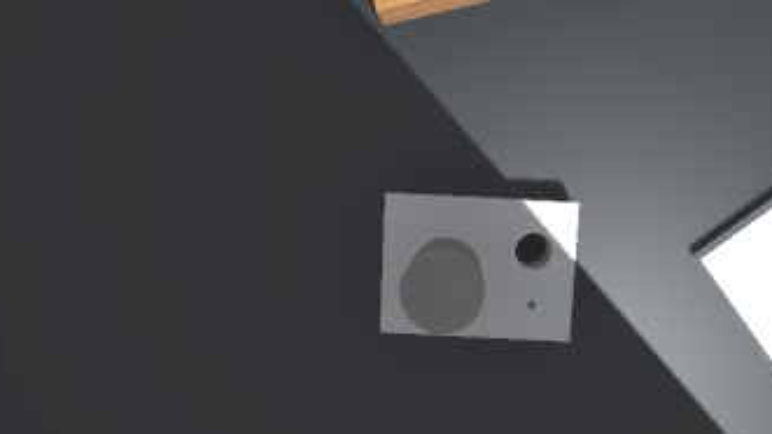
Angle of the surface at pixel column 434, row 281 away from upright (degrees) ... 90
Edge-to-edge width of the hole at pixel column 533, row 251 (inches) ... 0.7
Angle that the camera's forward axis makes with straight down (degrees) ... 7
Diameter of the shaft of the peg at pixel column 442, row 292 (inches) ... 1.4
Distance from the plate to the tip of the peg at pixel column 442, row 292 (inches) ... 2.6
